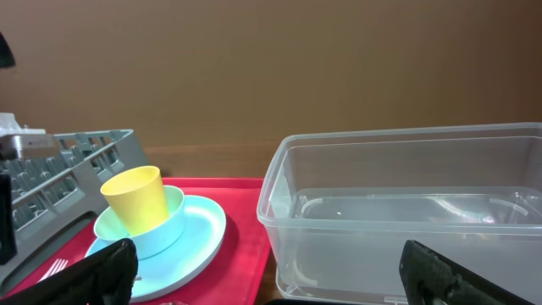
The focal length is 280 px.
Question: Are the gripper's fingertips right or left of the yellow cup from this viewpoint?
A. left
B. right
Answer: B.

Question: Should the red tray seen at column 226, row 283 be moved right in order to line up with the stationary gripper?
A. No
B. Yes
Answer: B.

Question: The direction from the yellow cup to the red tray seen at column 226, row 283 in the image: down or up?
A. down
B. up
Answer: A.

Question: Is advancing the gripper 5.5 in enough to take its fingertips past the yellow cup?
A. No
B. Yes
Answer: A.

